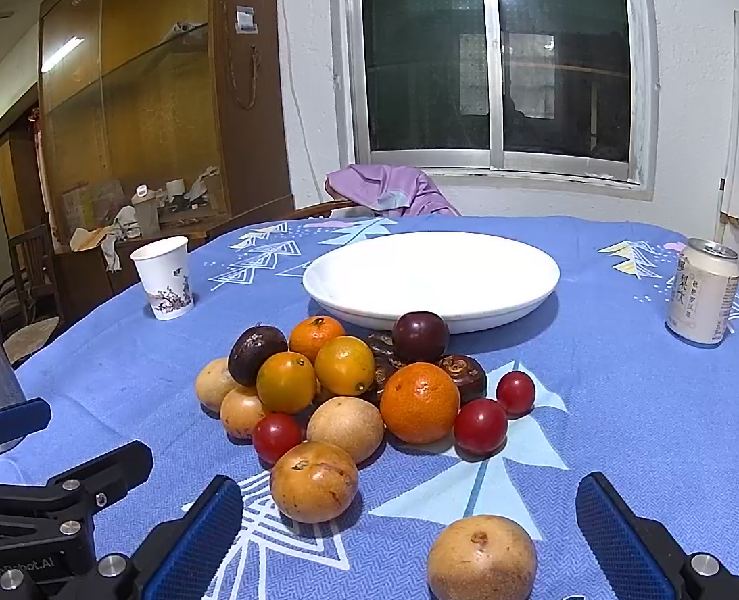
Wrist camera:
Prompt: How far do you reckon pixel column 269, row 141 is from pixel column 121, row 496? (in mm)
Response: It's about 1552 mm.

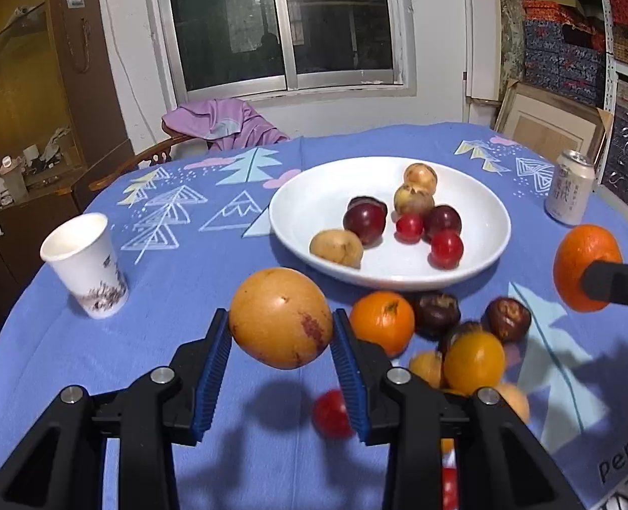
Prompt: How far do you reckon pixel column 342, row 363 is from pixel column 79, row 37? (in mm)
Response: It's about 1343 mm.

